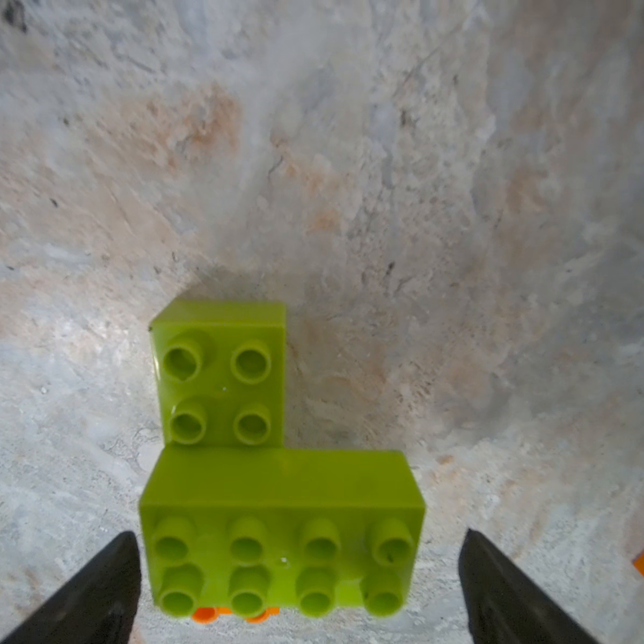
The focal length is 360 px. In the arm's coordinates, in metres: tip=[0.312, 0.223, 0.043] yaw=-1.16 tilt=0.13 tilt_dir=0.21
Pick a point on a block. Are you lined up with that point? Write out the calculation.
Block: at (218, 343)
Where the gripper would land: (298, 544)
Gap right in the picture ≈ -0.019 m
Gap up in the picture ≈ 0.050 m
Picture right, in the arm's axes = (cos(yaw), sin(yaw)) = (cos(-1.16), sin(-1.16)) = (0.399, -0.917)
Picture up, in the arm's axes = (-sin(yaw), cos(yaw)) = (0.917, 0.399)
Move = gap right × picture right + gap up × picture up = -0.019 × (0.399, -0.917) + 0.050 × (0.917, 0.399) = (0.038, 0.037) m
Goal = tip + move = (0.312, 0.223) + (0.038, 0.037) = (0.350, 0.260) m
Length of the move = √(0.038² + 0.037²) = 0.053 m
Lined up (within 0.02 m)? 0.053 ≥ 0.02, so no
